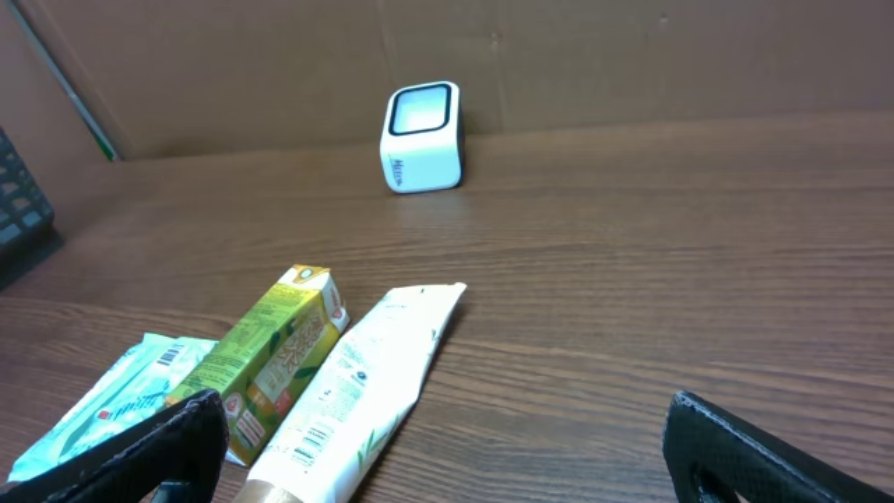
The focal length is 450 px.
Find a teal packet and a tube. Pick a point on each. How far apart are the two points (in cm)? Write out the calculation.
Teal packet: pixel (122, 400), depth: about 31.8 cm
Tube: pixel (358, 398), depth: about 27.2 cm
Difference in the image plane: about 17.7 cm
Depth difference = 31.8 - 27.2 = 4.6 cm
Total distance = sqrt(difference in the image plane^2 + depth difference^2) = sqrt(17.7^2 + 4.6^2) = 18.3 cm
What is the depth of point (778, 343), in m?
0.279
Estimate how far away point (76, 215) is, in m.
0.714
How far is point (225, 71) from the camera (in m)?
0.726
